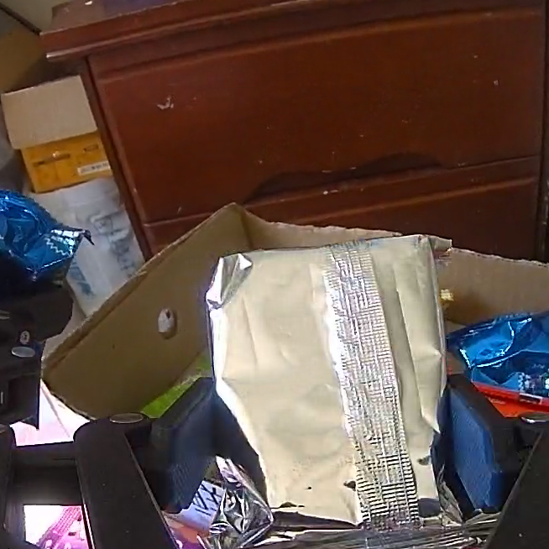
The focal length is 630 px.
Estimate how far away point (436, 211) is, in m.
0.650
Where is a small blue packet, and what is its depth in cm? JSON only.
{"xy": [525, 353], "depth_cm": 29.1}
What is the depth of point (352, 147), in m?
0.597
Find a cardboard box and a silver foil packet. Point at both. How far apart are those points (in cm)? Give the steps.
Cardboard box: pixel (147, 334), depth ≈ 35.1 cm
Silver foil packet: pixel (324, 342), depth ≈ 12.5 cm
Difference across the image ≈ 11.2 cm
Depth difference = 35.1 − 12.5 = 22.6 cm
Straight-line distance = √(difference across the image² + depth difference²) = √(11.2² + 22.6²) = 25.2 cm
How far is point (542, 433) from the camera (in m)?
0.088
